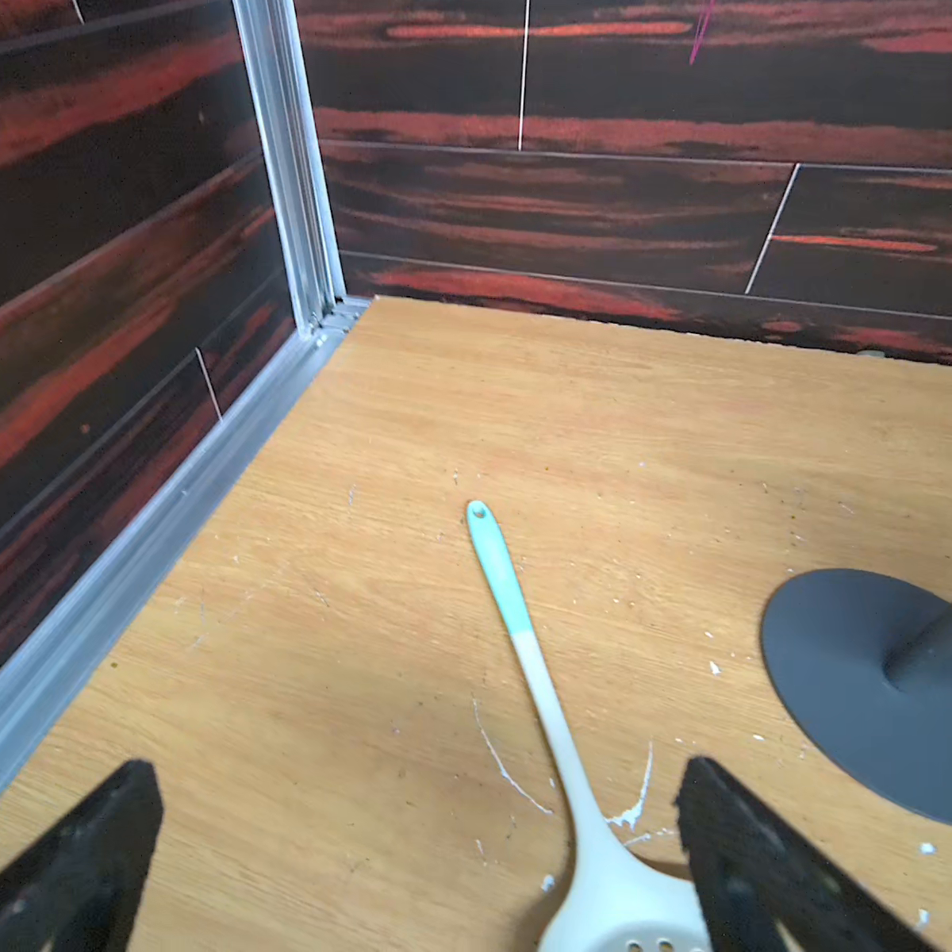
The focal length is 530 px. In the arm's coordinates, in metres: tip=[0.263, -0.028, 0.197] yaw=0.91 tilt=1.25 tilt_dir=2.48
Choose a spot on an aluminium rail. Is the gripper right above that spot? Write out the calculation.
Aluminium rail: pixel (88, 608)
Spot straight below the gripper: (416, 942)
Error right in the image ≈ -0.227 m
Error up in the image ≈ 0.175 m
Image right, in the arm's axes = (cos(yaw), sin(yaw)) = (cos(0.91), sin(0.91)) = (0.614, 0.790)
Image up, in the arm's axes = (-sin(yaw), cos(yaw)) = (-0.790, 0.614)
Move = error right × image right + error up × image up = -0.227 × (0.614, 0.790) + 0.175 × (-0.790, 0.614) = (-0.278, -0.072) m
Target = tip + move = (0.263, -0.028) + (-0.278, -0.072) = (-0.015, -0.100) m
Distance to move = √((-0.278)² + (-0.072)²) = 0.287 m
Lined up (within 0.02 m)? 0.287 ≥ 0.02, so no
